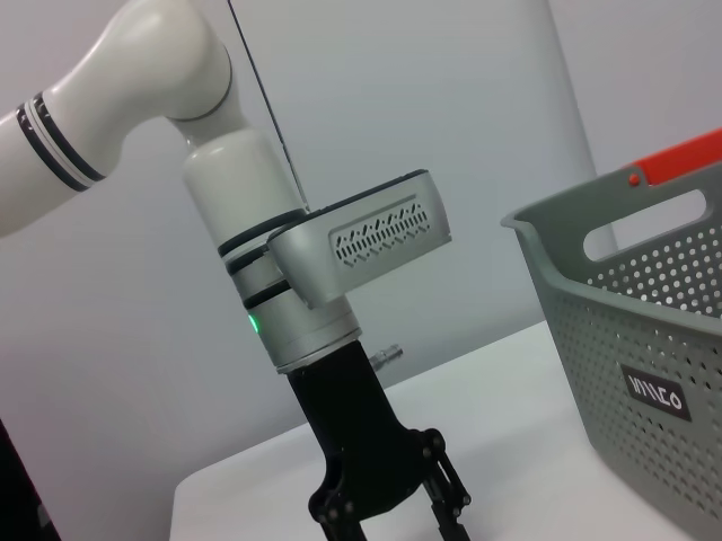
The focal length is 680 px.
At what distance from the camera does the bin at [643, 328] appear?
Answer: I'd estimate 35.3 cm.
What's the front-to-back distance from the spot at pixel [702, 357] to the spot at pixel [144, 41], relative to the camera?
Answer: My estimate is 7.3 cm.
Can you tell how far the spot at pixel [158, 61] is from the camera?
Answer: About 39.2 cm from the camera.
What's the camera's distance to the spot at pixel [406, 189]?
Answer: Somewhere near 39.4 cm.
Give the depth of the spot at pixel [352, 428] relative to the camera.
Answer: It's roughly 40.5 cm from the lens.
